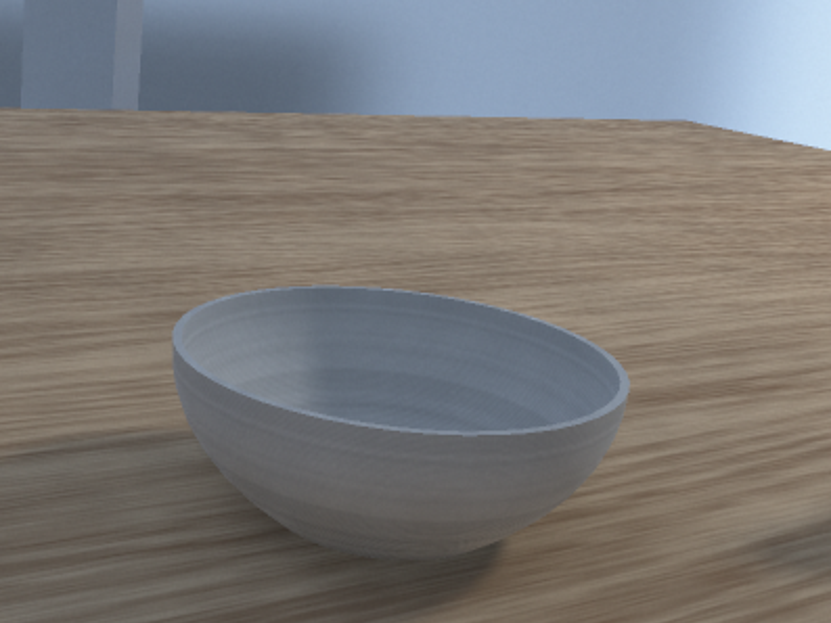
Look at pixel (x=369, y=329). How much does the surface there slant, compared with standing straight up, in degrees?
16
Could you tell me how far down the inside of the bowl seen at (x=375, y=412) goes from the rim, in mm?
38
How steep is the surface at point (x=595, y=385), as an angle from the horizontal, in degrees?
80
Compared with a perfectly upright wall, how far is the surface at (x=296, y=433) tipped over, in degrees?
5
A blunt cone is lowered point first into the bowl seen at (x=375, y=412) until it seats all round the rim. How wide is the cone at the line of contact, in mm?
109
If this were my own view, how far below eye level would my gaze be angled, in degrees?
16
